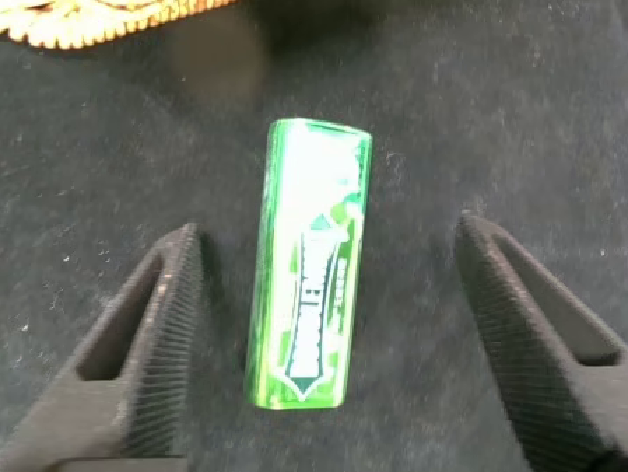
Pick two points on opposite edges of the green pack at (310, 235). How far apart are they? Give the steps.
Real size ≈ 7.3 cm
Edges: (293, 408), (322, 122)
Size in the image = √((322 − 293)² + (408 − 122)²) = 287 px
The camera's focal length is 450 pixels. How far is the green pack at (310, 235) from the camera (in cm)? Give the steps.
Distance = focal length × real size / size in the image = 450 × 7.3 / 287 = 11.4 cm
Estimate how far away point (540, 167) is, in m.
0.17
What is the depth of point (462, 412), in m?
0.17
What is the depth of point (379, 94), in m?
0.15
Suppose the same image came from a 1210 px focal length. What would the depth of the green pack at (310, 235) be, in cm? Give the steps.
Distance = focal length × real size / size in the image = 1210 × 7.3 / 287 = 30.8 cm
